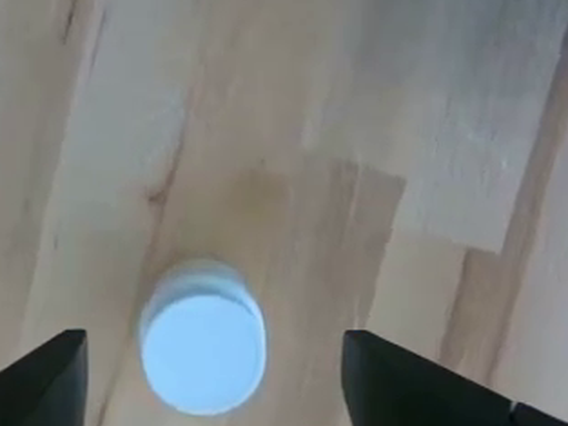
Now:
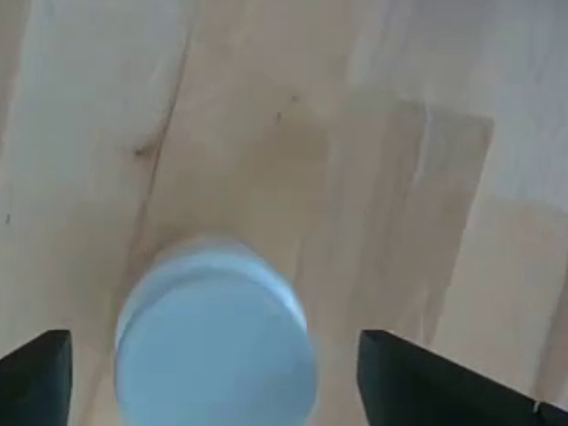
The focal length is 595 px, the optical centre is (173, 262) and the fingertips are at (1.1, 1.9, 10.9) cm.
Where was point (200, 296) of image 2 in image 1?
[194, 306]
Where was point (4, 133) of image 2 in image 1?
[53, 182]
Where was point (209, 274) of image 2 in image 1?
[200, 291]
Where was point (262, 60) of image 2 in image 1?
[240, 131]
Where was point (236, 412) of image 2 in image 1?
[220, 376]
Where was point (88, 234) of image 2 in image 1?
[114, 256]
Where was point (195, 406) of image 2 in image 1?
[194, 373]
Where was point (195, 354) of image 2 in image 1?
[194, 340]
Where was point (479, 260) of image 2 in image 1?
[396, 277]
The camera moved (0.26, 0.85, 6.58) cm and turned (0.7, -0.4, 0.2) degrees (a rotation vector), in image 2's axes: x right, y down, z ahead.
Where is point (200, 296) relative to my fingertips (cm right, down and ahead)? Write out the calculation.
Same point in image 1: (194, 306)
Lens distortion: small
Without the rotation = (194, 306) rotated by (-0.7, 0.4, -0.2) degrees = (198, 313)
Parallax in y = 313 - 296 = 17 px
Pixels from centre = 313 - 262 = 51 px
Depth = (focal length * move down - pixels from centre * move ahead) / parallax = (595 * 0.85 - 51 * 6.58) / 17 = (505.75 - 335.58) / 17 = 170.17 / 17 = 10.0 cm
Right of the camera = (x - centre x) * depth / focal length = (200 - 173) * 10.0 / 595 = 0.5 cm
Down from the camera = (y - centre y) * depth / focal length = (296 - 262) * 10.0 / 595 = 0.6 cm
Offset = (right, down, depth) - fingertips = (0.5, 0.6, 10.0) - (1.1, 1.9, 10.9) = (-0.6, -1.3, -0.9) cm
Between the fingers? maybe
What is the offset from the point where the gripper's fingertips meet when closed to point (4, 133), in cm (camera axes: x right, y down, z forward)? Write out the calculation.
Same point in image 1: (53, 182)
Lens distortion: small
Without the rotation = (53, 182) rotated by (-0.7, 0.4, -0.2) degrees = (57, 190)
Parallax in y = 190 - 133 = 57 px
Pixels from centre = 190 - 262 = -72 px
Depth = (focal length * move down - pixels from centre * move ahead) / parallax = (595 * 0.85 - (-72) * 6.58) / 57 = (505.75 - (-473.76)) / 57 = 979.51 / 57 = 17.2 cm
Right of the camera = (x - centre x) * depth / focal length = (4 - 173) * 17.2 / 595 = -4.9 cm
Down from the camera = (y - centre y) * depth / focal length = (133 - 262) * 17.2 / 595 = -3.7 cm
Offset = (right, down, depth) - fingertips = (-4.9, -3.7, 17.2) - (1.1, 1.9, 10.9) = (-6.0, -5.6, 6.3) cm
Between the fingers? no
